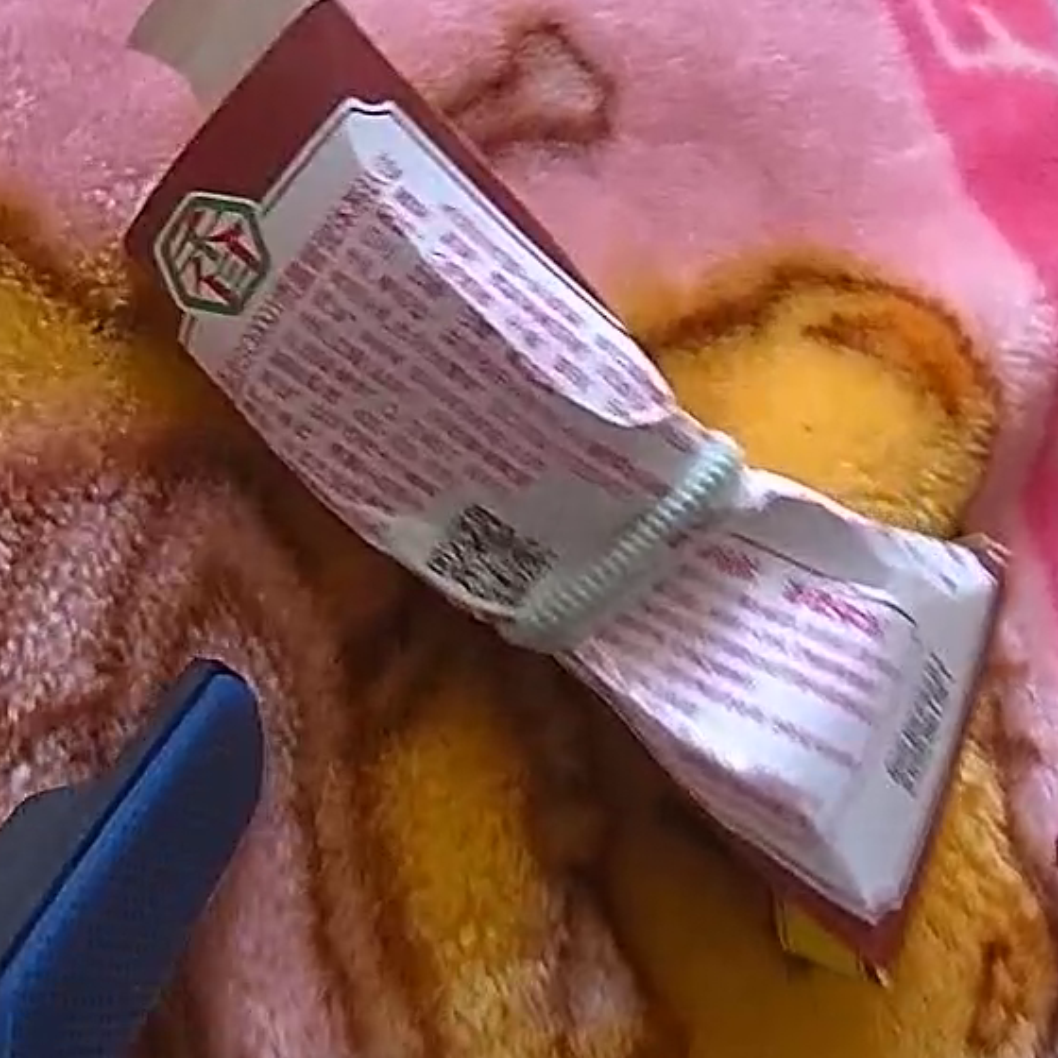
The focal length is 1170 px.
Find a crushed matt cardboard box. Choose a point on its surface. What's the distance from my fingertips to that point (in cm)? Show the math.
Where the fingertips would meet: pixel (688, 674), depth: about 13.1 cm
Crushed matt cardboard box: pixel (503, 380), depth: about 11.8 cm
Ahead = object depth - fingertip depth = 11.8 - 13.1 = -1.3 cm
Right of the fingertips: about -1.9 cm
Down from the fingertips: about -3.4 cm
Total distance = sqrt(ahead^2 + right^2 + down^2) = sqrt((-1.3)^2 + (-1.9)^2 + (-3.4)^2) = 4.1 cm
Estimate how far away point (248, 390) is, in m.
0.118
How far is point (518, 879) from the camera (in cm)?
12.6
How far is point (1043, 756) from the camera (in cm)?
19.6
